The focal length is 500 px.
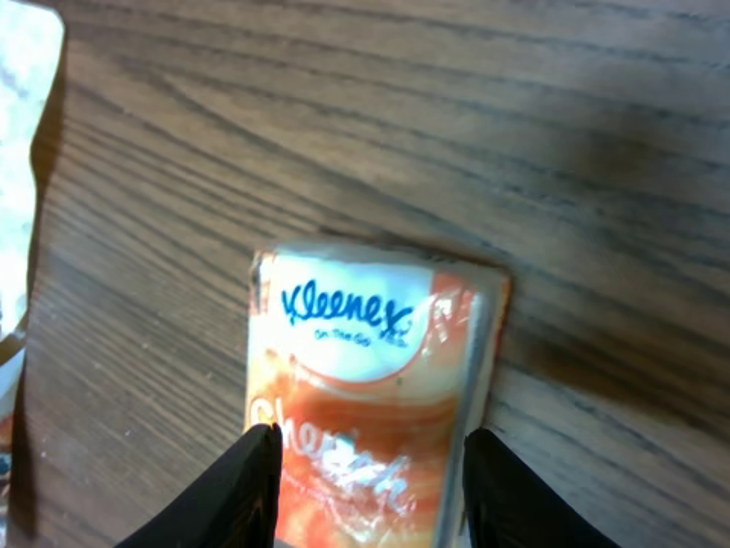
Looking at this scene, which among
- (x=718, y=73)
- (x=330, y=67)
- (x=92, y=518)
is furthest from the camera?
(x=92, y=518)

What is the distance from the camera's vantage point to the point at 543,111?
10.1 cm

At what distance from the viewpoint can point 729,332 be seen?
93mm

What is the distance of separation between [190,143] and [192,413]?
0.280 ft

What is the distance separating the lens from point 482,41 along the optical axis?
0.104m

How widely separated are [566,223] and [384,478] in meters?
0.065

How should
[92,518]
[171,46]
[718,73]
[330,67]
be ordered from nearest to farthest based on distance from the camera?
[718,73] < [330,67] < [171,46] < [92,518]

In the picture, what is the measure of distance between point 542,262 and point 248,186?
3.14 inches

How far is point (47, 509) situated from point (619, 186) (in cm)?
24.6

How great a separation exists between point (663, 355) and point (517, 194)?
0.045 meters

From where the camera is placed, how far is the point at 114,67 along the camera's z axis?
0.496 ft

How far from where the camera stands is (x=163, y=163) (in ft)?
0.489

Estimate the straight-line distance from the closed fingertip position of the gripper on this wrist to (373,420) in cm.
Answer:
0.6

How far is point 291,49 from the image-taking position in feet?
0.408

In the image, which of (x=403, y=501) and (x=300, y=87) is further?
(x=300, y=87)

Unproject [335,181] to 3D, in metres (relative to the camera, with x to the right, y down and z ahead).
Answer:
(-0.007, -0.023, 0.125)

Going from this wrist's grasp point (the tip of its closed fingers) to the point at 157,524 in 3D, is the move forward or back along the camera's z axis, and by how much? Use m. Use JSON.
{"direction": "back", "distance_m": 0.036}

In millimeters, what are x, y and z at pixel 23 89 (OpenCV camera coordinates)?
(-109, -59, 158)

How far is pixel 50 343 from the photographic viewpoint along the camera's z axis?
0.619ft

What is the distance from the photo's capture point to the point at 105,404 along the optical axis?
0.181 m

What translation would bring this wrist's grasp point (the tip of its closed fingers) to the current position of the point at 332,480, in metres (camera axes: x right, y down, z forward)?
(-0.009, 0.009, 0.009)

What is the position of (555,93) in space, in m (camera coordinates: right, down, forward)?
(0.039, -0.037, 0.100)

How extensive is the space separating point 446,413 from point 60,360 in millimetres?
161

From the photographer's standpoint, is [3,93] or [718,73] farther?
[3,93]

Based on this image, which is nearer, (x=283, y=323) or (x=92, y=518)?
(x=283, y=323)

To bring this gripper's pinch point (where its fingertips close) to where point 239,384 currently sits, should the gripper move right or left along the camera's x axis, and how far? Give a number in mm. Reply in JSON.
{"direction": "left", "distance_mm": 40}

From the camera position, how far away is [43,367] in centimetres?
19.3
